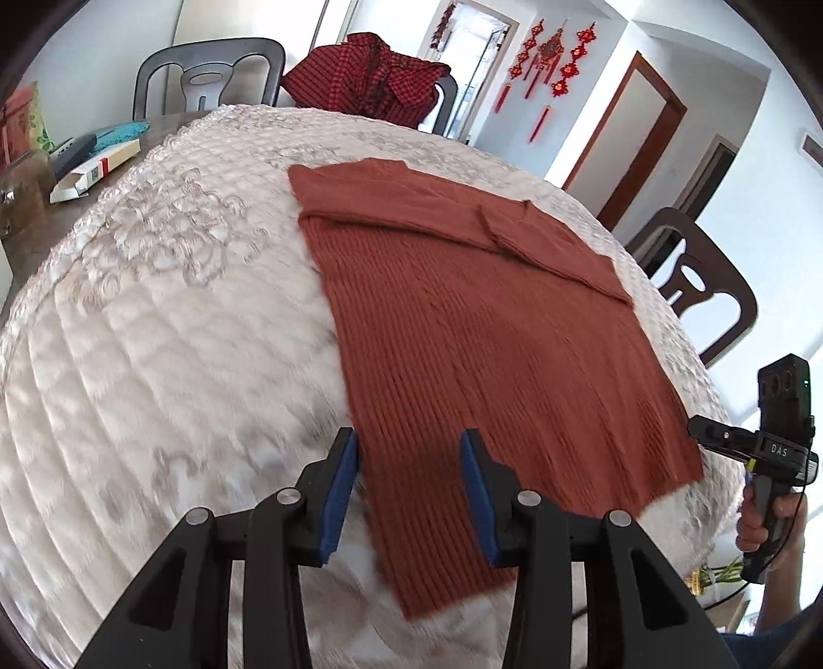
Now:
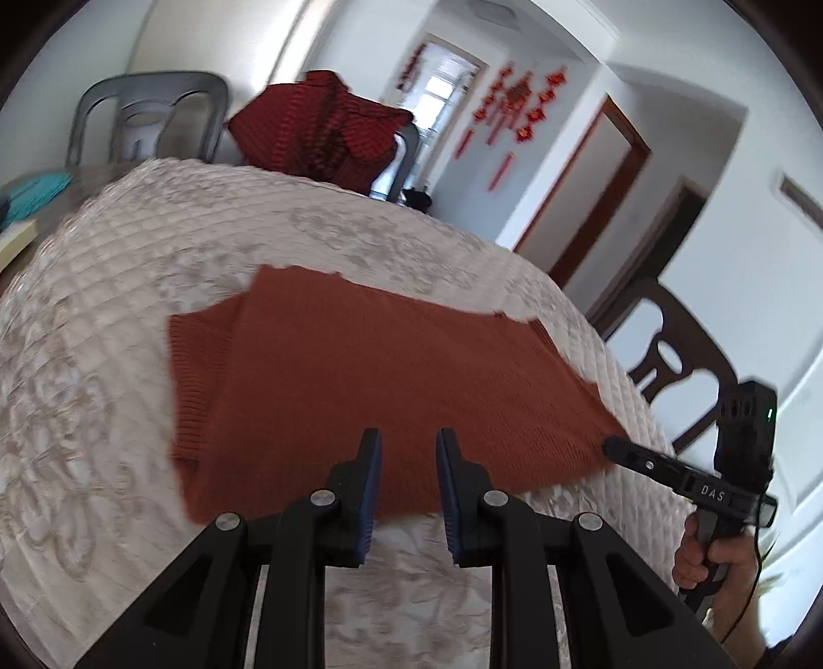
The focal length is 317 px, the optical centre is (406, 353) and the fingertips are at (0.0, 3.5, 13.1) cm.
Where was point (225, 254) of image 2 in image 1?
[315, 150]
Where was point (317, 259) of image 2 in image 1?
[384, 156]
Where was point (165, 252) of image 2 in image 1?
[268, 149]
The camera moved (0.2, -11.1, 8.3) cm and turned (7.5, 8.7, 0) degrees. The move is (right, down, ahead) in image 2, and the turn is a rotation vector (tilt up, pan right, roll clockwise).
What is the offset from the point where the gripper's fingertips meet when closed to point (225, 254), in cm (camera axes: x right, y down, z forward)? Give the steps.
Match in image 1: (315, 150)
Lens distortion: too large to triangulate
Estimated depth ≈ 23.2 cm
Right of the camera ≈ -15.6 cm
Down from the camera ≈ -8.5 cm
From the fingertips = (right, down, depth) − fingertips = (-15.6, -8.5, 23.2) − (0.0, 3.5, 13.1) = (-15.6, -12.0, 10.1) cm
If I closed now, would that point be between the fingertips? no
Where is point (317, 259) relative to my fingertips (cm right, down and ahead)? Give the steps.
Match in image 1: (384, 156)
Lens distortion: too large to triangulate
Estimated depth ≈ 28.2 cm
Right of the camera ≈ -8.4 cm
Down from the camera ≈ -8.9 cm
From the fingertips = (right, down, depth) − fingertips = (-8.4, -8.9, 28.2) − (0.0, 3.5, 13.1) = (-8.4, -12.4, 15.1) cm
If I closed now, would that point be between the fingertips? no
